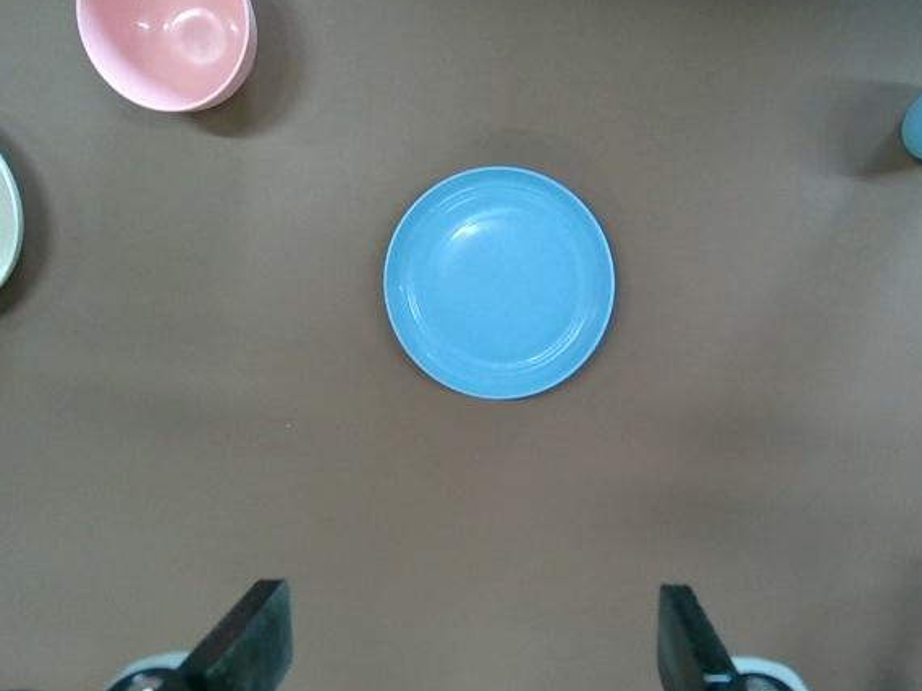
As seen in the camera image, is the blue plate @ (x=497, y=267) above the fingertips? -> Yes.
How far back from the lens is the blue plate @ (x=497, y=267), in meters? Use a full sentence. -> From the lens, the blue plate @ (x=497, y=267) is about 0.555 m away.
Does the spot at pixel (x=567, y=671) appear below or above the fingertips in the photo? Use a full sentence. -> In the photo, the spot at pixel (x=567, y=671) is below the fingertips.
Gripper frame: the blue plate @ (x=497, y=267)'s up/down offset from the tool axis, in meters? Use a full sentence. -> In the end effector frame, the vertical misalignment between the approach axis and the blue plate @ (x=497, y=267) is 0.105 m up.
